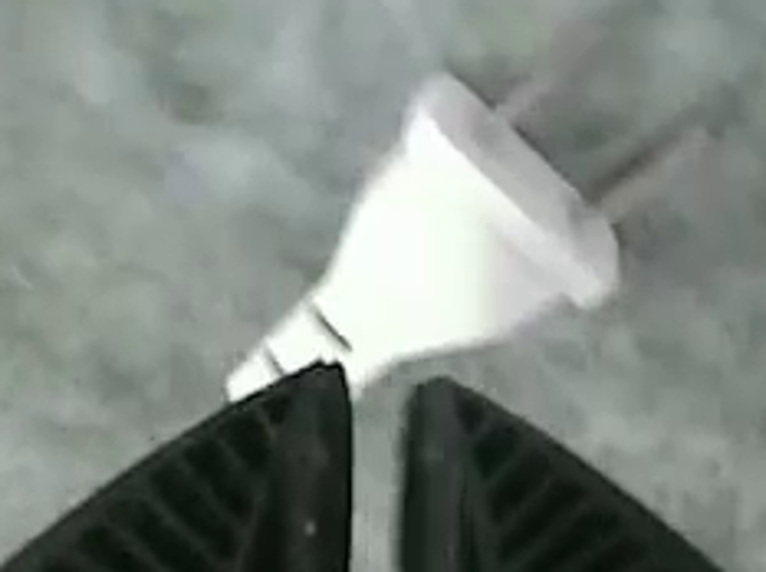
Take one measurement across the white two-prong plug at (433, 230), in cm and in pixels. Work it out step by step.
True span ≈ 2.2 cm
Opposite edges: (367, 186), (550, 308)
Span in the image = sqrt((550 - 367)^2 + (308 - 186)^2) = 220 px
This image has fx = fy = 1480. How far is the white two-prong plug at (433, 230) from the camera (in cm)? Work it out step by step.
Depth = focal length * true span / span in the image = 1480 * 2.2 / 220 = 14.8 cm
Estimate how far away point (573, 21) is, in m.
0.140
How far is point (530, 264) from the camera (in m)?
0.136
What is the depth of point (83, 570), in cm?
10.1
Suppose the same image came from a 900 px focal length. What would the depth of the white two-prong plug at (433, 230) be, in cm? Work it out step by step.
Depth = focal length * true span / span in the image = 900 * 2.2 / 220 = 9.0 cm
